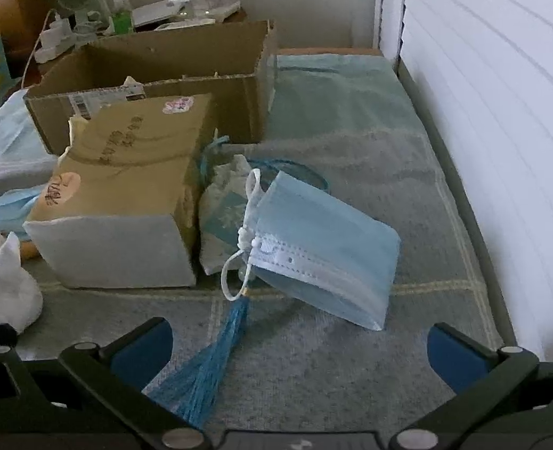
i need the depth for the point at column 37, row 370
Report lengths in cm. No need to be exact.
Roughly 7 centimeters from the viewpoint.
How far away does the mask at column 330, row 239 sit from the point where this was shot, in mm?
About 186 millimeters.
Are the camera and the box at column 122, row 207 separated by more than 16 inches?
no
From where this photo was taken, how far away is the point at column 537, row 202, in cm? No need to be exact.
Around 17 centimeters.
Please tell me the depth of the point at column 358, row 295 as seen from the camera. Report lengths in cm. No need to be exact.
About 18 centimeters from the camera.
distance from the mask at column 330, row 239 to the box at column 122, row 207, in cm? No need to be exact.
It's about 10 centimeters.
